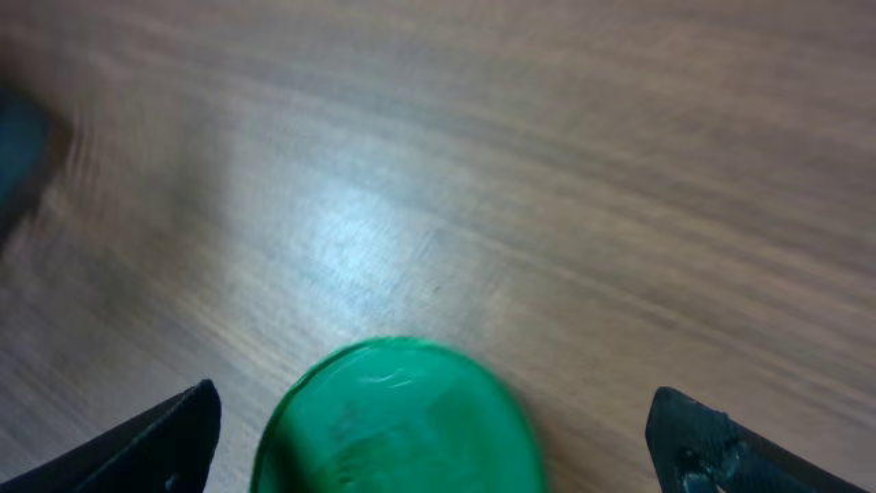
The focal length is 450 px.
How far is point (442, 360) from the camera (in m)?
0.101
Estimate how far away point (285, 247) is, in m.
0.222
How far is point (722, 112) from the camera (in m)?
0.199
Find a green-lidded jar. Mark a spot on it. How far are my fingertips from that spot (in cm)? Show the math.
Where the fingertips would meet: at (433, 408), depth ≈ 9.5 cm
Green-lidded jar: at (397, 419), depth ≈ 9.8 cm
Ahead = object depth − fingertip depth = 9.8 − 9.5 = 0.3 cm
Right of the fingertips ≈ -0.8 cm
Down from the fingertips ≈ 0.4 cm
Distance = √(ahead² + right² + down²) = √(0.3² + (-0.8)² + 0.4²) = 0.9 cm
